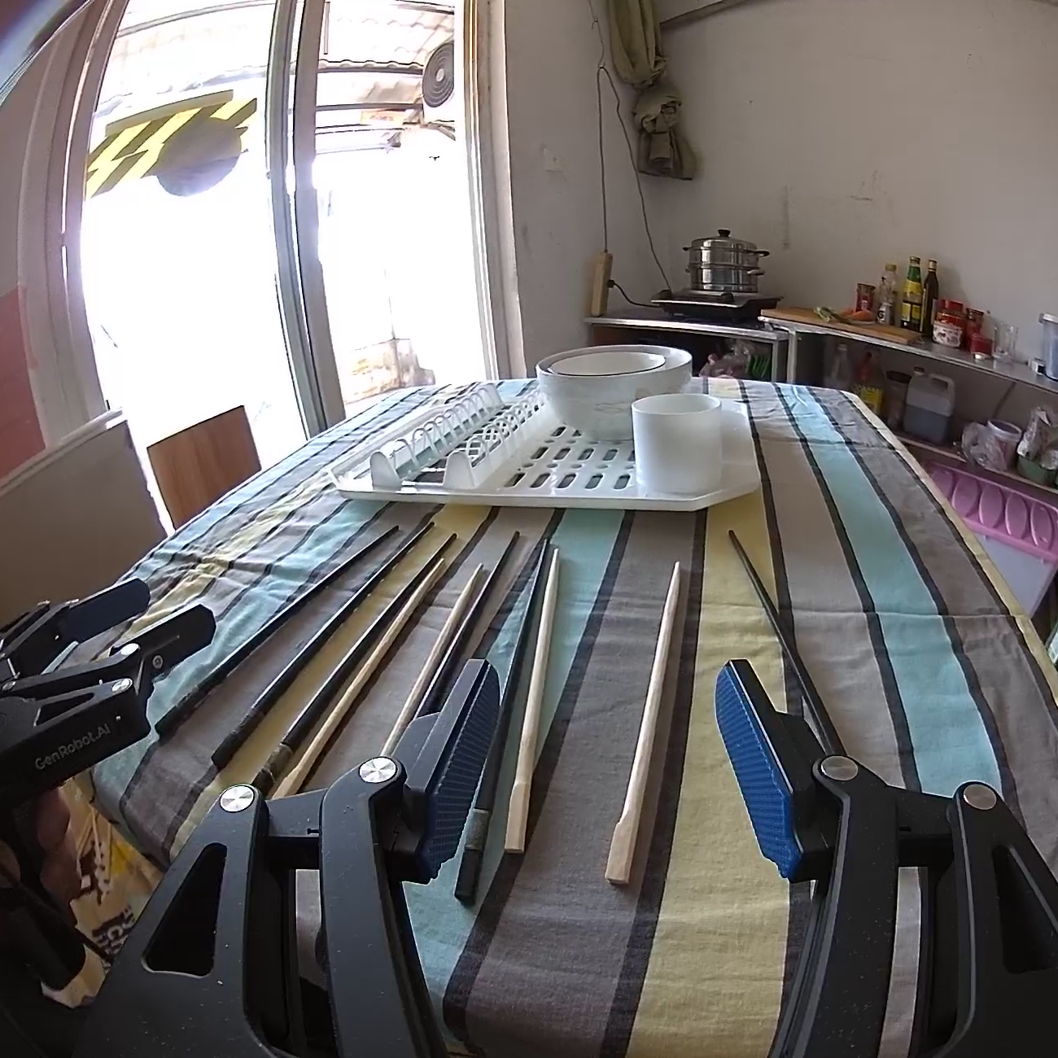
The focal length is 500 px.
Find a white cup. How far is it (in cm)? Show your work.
Location: (677, 427)
Edges: (634, 445), (721, 443)
Apparent size = √((721 - 634)² + (445 - 443)²) = 87 px
True size ≈ 6.4 cm
Depth = focal length × true size / apparent size = 500 × 6.4 / 87 = 36.8 cm
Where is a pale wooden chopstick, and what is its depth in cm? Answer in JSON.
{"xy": [518, 806], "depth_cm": 17.0}
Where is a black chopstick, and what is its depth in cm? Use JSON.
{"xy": [469, 894], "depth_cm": 14.0}
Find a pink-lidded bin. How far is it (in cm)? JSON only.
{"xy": [1020, 531], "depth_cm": 99.7}
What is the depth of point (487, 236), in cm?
134.9
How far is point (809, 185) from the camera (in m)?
1.326
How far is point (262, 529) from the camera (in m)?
0.385
